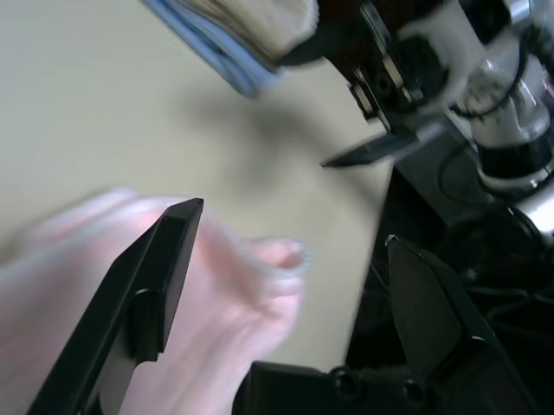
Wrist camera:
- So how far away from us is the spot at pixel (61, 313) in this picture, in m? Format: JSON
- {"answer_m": 0.202}
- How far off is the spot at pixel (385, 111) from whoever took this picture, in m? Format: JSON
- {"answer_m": 0.256}
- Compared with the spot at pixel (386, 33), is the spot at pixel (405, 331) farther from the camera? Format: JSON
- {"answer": false}
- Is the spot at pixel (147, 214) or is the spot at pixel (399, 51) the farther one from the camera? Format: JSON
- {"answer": "spot at pixel (147, 214)"}
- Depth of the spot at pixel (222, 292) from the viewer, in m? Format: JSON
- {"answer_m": 0.273}
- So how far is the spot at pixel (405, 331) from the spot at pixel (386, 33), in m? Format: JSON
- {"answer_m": 0.206}
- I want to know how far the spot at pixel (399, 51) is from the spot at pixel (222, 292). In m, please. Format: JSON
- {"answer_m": 0.219}
